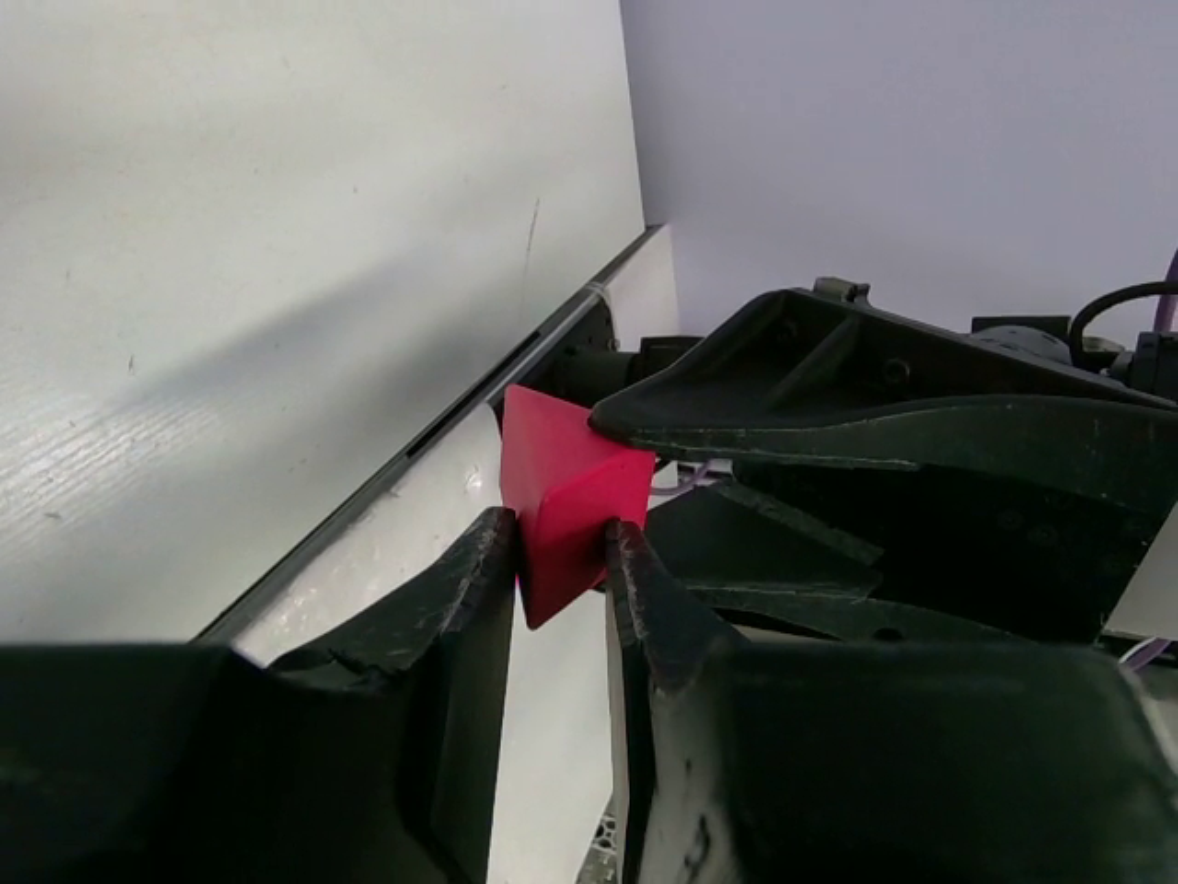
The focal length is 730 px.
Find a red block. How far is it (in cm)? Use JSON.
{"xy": [571, 479], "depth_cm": 13.3}
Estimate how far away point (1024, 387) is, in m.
0.163
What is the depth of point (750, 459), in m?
0.151
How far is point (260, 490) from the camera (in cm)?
31.8
